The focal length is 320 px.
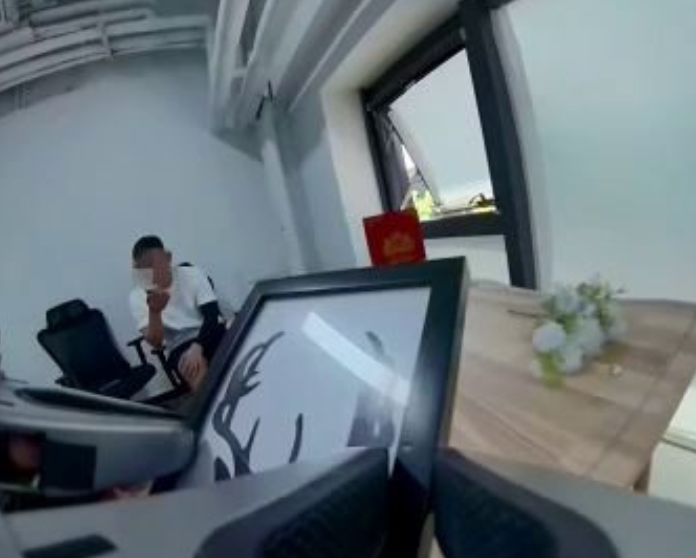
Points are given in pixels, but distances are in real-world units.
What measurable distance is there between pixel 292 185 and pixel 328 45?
102.5cm

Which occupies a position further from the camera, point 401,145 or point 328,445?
point 401,145

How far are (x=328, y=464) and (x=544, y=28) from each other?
51.14 inches

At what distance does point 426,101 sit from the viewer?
1.47 meters

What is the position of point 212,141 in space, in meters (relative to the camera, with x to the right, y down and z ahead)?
(-1.070, -1.054, 2.337)

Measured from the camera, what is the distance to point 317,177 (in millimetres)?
1993

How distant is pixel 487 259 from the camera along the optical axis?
4.203ft

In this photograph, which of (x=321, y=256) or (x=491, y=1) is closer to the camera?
(x=491, y=1)

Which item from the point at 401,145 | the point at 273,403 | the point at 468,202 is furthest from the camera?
the point at 401,145

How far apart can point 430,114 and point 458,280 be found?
165.1cm

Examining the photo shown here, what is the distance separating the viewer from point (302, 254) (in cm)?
229.7

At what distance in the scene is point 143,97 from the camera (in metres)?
2.12

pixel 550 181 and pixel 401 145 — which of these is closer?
pixel 550 181

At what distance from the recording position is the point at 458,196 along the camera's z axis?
171.1 cm

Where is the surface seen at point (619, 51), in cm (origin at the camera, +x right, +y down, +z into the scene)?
(73.9, -67.8, 58.5)

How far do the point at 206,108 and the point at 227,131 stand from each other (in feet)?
0.83

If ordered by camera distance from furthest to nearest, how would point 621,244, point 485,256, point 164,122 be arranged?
point 164,122, point 485,256, point 621,244

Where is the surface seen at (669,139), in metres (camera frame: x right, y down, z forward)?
(0.844, -0.399, 0.545)

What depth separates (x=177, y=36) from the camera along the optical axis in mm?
1889

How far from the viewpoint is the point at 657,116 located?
1.828 feet

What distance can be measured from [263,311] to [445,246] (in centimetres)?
144.9

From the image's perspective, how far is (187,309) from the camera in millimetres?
1737

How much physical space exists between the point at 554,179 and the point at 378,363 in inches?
44.66
